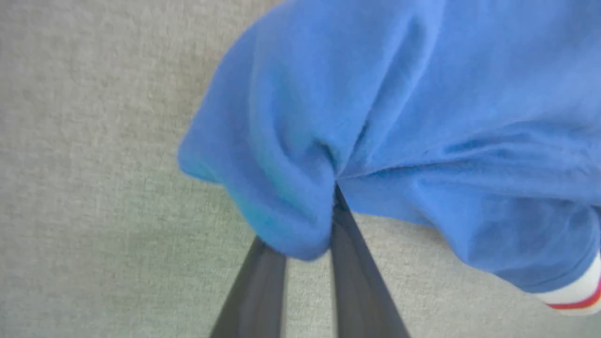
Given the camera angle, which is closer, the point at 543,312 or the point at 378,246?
the point at 378,246

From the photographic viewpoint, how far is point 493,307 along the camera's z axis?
159 mm

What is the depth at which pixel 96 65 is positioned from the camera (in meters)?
0.094

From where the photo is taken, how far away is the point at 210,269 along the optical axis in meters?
0.116

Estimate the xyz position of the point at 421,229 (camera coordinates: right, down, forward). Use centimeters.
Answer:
(7.2, 4.1, 13.3)

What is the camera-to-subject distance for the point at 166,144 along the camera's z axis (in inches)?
4.05

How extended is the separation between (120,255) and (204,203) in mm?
49

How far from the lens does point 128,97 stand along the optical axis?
98 millimetres

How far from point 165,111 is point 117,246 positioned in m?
0.069

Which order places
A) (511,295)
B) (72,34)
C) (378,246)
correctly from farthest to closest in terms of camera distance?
(511,295) > (378,246) > (72,34)

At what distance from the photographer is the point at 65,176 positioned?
9.8 centimetres

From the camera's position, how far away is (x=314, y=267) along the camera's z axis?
0.414 feet

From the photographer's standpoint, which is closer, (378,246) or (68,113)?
(68,113)

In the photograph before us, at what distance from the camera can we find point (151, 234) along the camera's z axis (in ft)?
0.355

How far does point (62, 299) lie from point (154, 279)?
0.049 meters

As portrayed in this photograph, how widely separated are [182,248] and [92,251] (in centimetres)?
4.2

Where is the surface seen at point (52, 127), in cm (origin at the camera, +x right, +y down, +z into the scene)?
(-10.8, -1.4, 9.4)

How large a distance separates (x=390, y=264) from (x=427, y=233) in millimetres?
29

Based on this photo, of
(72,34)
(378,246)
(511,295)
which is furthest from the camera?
(511,295)

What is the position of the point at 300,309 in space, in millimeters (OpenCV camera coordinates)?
(1, 87, 130)

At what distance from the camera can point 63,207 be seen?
100 mm

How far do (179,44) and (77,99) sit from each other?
0.165ft

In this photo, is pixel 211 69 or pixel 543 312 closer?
pixel 211 69
